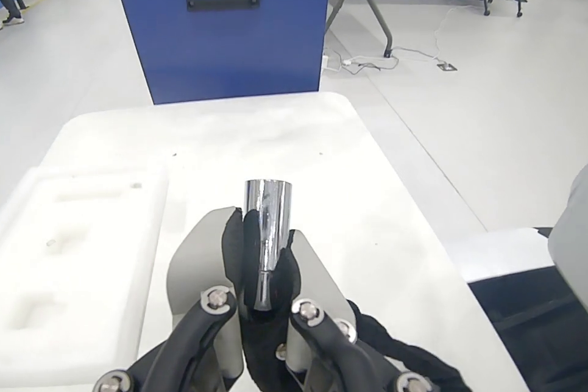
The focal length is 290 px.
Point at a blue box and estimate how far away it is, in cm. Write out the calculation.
Location: (233, 19)
Edge pixels: (130, 28), (326, 11)
Size in pixels = sqrt((326 - 130)**2 + (28 - 11)**2) = 197 px
True size ~ 40.2 cm
Distance from the camera = focal length * true size / size in pixels = 290 * 40.2 / 197 = 59.2 cm
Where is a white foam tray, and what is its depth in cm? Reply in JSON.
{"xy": [46, 303], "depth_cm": 29.7}
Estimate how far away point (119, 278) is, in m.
0.312
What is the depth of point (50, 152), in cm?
52.5
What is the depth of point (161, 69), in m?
0.640
